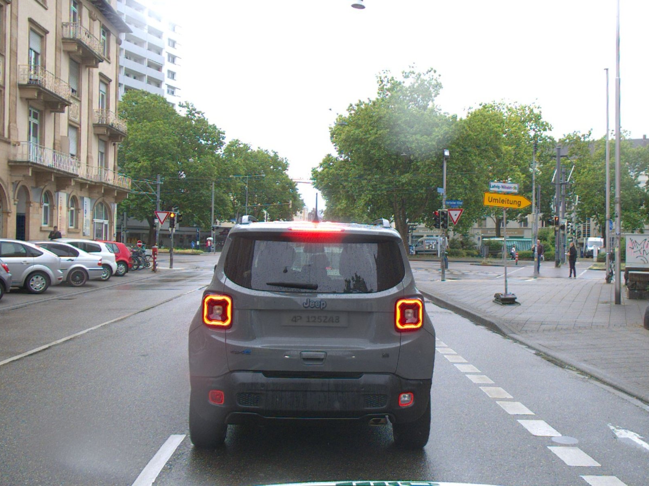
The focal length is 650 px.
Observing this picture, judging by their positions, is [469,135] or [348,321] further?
[469,135]

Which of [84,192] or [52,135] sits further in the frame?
[84,192]

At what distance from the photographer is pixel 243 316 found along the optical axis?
435 centimetres

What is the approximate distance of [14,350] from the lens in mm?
9785

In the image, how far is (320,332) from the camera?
436cm

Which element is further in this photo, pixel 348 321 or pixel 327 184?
pixel 327 184

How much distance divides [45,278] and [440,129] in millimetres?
57392

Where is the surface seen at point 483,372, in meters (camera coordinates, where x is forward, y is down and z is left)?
(8.09, 1.54, -1.98)

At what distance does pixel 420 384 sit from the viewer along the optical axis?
4.42m

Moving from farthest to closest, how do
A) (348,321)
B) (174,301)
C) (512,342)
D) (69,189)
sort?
(69,189)
(174,301)
(512,342)
(348,321)

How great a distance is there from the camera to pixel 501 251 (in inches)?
2954

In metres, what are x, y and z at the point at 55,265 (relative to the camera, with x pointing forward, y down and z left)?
(19.81, 0.65, 7.98)

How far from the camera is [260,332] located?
435 centimetres

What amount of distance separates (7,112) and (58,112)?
4.71 meters

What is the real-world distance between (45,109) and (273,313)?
33.8m

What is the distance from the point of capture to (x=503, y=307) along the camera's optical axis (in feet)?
49.9

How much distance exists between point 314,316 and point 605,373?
5.21 meters

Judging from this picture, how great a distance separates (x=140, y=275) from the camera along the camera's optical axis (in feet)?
97.8

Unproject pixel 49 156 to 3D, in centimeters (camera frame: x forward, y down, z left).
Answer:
(3498, -430, 1438)

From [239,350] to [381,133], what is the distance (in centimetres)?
6726

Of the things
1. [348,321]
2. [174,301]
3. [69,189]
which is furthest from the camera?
[69,189]

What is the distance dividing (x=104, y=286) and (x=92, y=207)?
1932 centimetres

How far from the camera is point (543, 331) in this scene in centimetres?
1154
